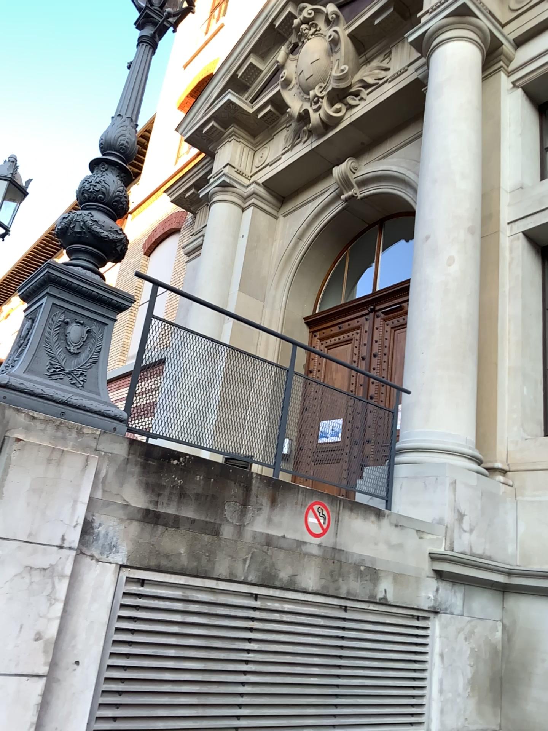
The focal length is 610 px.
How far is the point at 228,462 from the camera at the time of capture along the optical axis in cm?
309

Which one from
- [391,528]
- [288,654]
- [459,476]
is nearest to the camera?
[288,654]

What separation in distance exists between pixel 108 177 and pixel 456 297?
297 centimetres

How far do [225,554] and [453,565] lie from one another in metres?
1.85

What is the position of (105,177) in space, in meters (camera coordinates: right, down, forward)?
(-0.90, -0.98, 3.28)

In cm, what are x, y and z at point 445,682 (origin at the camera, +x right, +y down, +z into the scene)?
(111, 208, 389)

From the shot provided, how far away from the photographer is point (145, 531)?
9.08 ft

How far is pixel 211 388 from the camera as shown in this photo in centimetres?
363

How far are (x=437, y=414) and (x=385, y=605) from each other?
5.26 ft

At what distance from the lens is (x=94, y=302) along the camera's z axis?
302 centimetres

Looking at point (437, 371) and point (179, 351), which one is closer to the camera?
point (179, 351)

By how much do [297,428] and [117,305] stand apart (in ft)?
4.92

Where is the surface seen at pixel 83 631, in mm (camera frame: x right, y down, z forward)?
(-784, 1125, 2498)

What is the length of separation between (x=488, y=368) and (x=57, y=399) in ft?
11.5

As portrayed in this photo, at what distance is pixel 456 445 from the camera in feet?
15.1

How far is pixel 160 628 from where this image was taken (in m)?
2.75

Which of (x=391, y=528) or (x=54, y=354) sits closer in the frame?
(x=54, y=354)

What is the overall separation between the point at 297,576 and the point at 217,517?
24.9 inches

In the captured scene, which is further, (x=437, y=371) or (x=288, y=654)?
(x=437, y=371)

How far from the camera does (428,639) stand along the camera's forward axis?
3.87 meters

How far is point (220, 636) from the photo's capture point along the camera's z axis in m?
2.95

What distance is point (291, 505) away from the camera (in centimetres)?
334

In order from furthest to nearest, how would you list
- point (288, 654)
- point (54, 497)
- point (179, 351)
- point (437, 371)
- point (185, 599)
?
point (437, 371) > point (179, 351) > point (288, 654) > point (185, 599) > point (54, 497)
